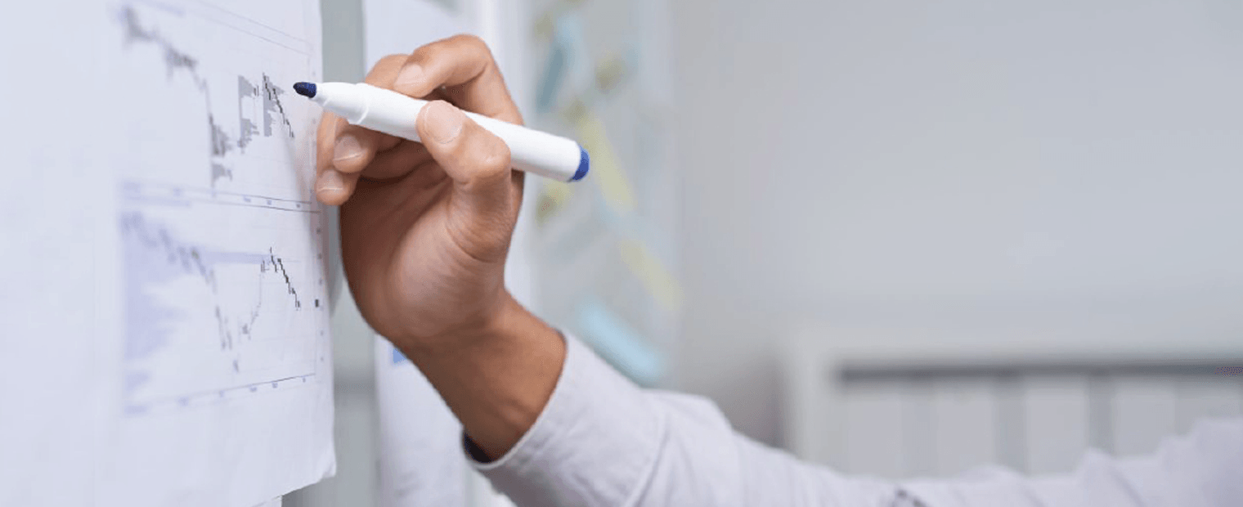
(1) What size is the marker pen near (408, 108) along its longest edge, in inches?
Solution: approx. 4.9 in
